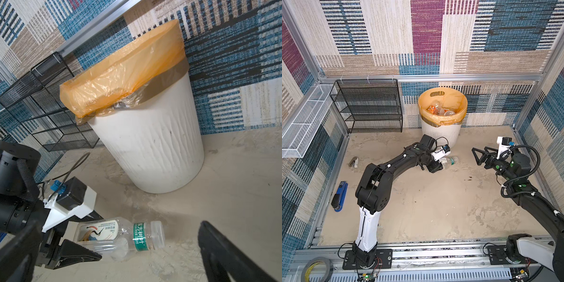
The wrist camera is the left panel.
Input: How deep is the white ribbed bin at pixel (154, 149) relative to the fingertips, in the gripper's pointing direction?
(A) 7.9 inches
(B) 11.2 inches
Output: (A) 7.9 inches
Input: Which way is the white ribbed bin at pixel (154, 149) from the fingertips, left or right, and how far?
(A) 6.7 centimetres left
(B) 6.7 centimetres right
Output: (B) 6.7 centimetres right
